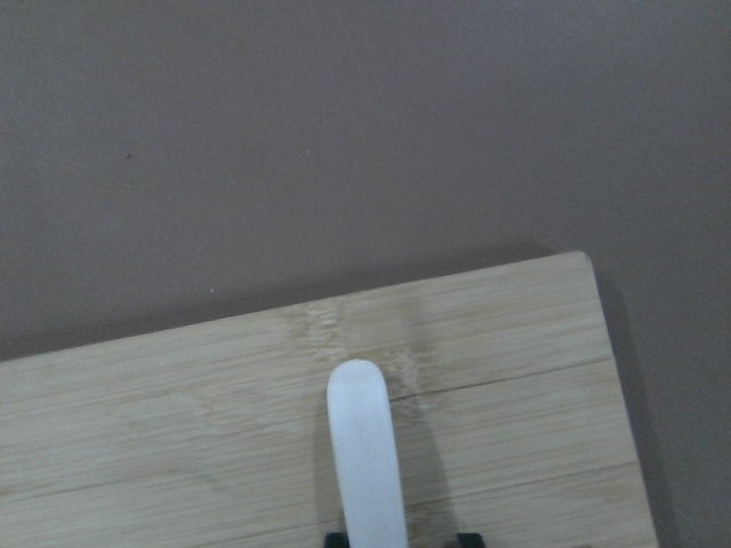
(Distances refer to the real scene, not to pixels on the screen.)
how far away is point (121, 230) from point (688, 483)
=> 20.5 centimetres or so.
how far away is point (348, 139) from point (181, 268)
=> 7.3 centimetres or so.
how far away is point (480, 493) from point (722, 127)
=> 14.8 centimetres or so.
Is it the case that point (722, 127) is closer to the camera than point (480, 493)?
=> no
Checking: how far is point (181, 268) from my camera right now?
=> Maybe 18.1 centimetres.
